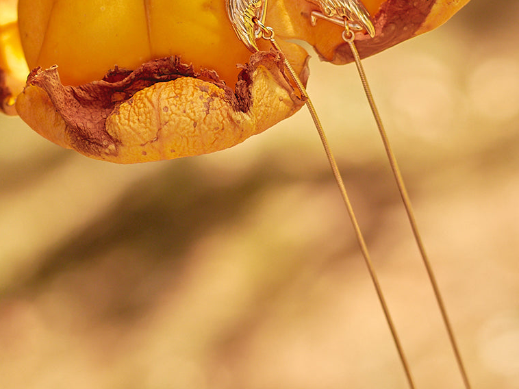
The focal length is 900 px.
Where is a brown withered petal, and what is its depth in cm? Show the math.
Position in the image: (157, 109)
Edges: (22, 118), (300, 99)
Span in the image = sqrt((300 - 22)**2 + (118 - 99)**2) = 279 px
Real span ~ 4.5 cm
Depth = focal length * real span / span in the image = 900 * 4.5 / 279 = 14.5 cm
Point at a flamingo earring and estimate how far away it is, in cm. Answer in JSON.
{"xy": [351, 26], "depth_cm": 15.0}
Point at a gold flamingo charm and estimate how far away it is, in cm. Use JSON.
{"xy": [244, 0], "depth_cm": 14.5}
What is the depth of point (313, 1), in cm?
15.1
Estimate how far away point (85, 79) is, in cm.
15.1
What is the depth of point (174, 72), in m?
0.146
